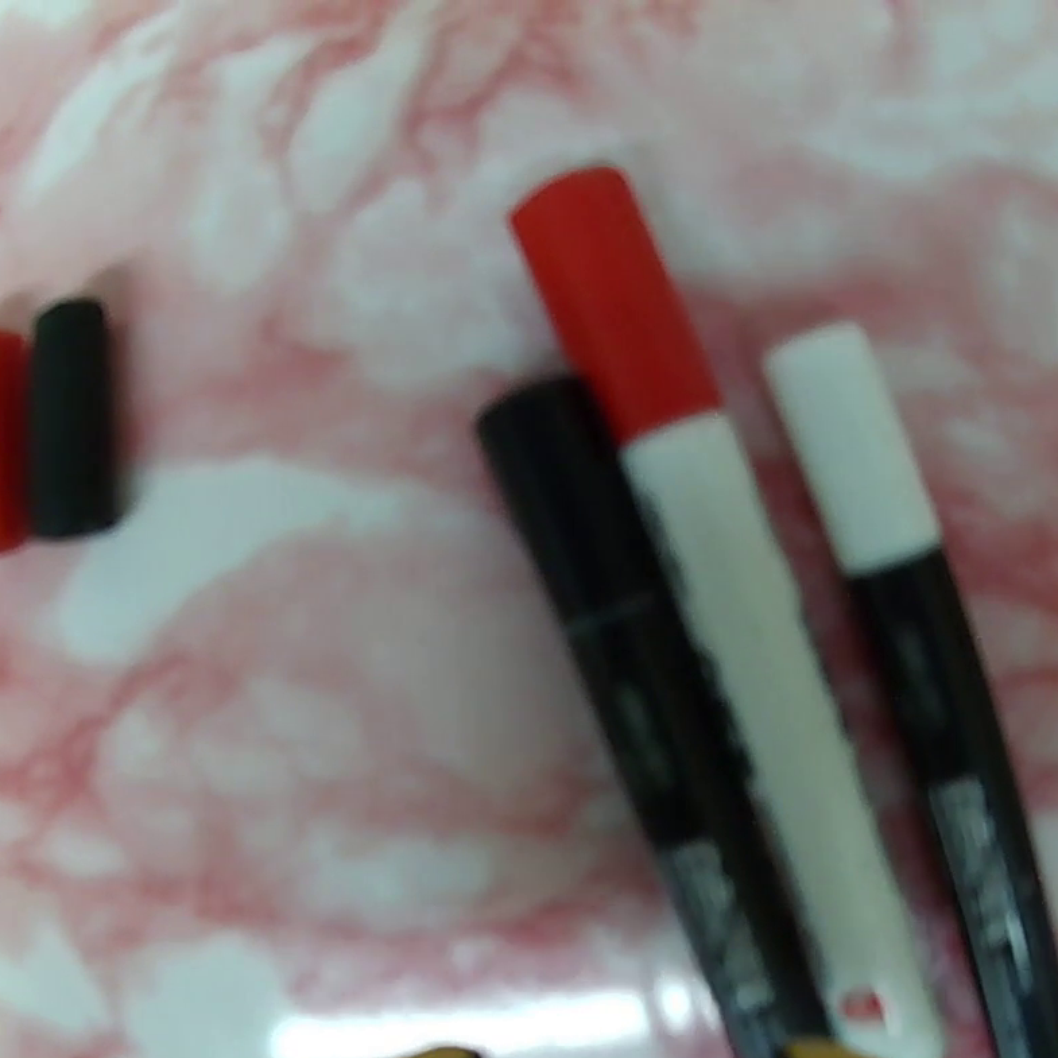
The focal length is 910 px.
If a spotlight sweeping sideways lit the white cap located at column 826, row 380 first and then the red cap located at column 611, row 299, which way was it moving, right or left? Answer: Left.
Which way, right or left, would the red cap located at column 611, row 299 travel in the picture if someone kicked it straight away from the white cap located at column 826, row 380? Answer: Left.
